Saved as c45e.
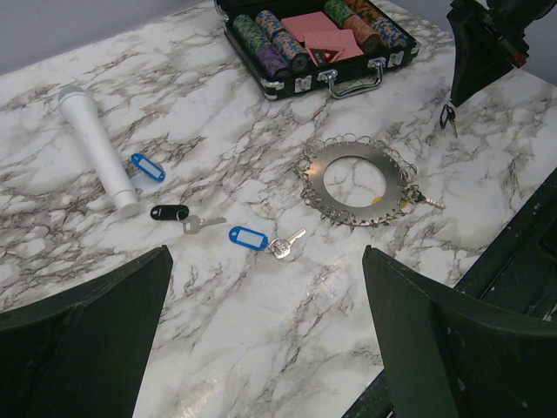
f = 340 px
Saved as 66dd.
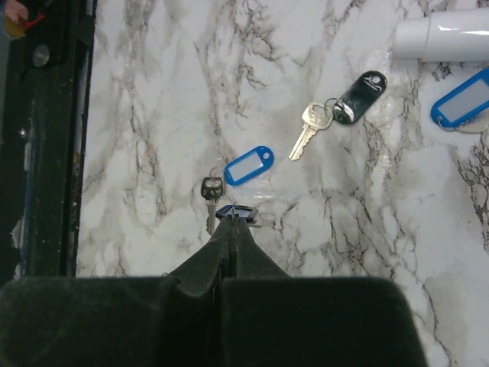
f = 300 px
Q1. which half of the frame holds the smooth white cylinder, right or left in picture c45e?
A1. Left

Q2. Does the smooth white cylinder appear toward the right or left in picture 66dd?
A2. Right

